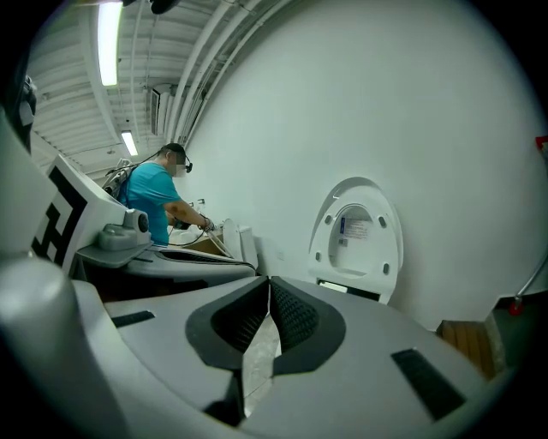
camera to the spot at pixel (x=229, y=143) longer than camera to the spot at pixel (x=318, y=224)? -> yes
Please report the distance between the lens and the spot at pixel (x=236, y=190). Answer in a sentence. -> The range from the camera to the spot at pixel (x=236, y=190) is 1442 millimetres.
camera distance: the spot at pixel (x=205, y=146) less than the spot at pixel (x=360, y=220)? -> no
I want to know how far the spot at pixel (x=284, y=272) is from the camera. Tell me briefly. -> The spot at pixel (x=284, y=272) sits 1134 millimetres from the camera.
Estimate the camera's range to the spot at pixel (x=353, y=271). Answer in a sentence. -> In this image, the depth of the spot at pixel (x=353, y=271) is roughly 558 millimetres.
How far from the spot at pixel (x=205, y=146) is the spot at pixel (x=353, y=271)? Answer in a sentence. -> The real-world distance between the spot at pixel (x=353, y=271) and the spot at pixel (x=205, y=146) is approximately 2483 millimetres.
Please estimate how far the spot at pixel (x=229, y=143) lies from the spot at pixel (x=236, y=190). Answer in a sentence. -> The real-world distance between the spot at pixel (x=229, y=143) and the spot at pixel (x=236, y=190) is approximately 575 millimetres.
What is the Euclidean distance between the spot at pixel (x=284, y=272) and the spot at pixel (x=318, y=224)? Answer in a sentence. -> The spot at pixel (x=284, y=272) and the spot at pixel (x=318, y=224) sit about 684 millimetres from each other.
